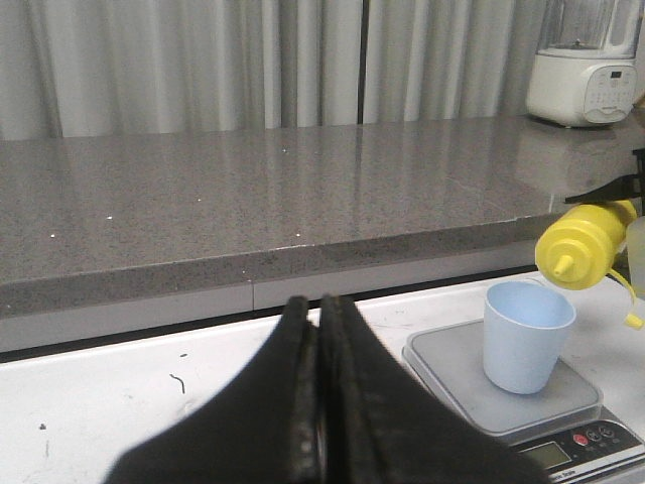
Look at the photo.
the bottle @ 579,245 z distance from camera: 44 cm
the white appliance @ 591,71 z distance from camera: 114 cm
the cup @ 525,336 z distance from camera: 42 cm
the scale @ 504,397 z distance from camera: 45 cm
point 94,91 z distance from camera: 106 cm
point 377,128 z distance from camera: 121 cm
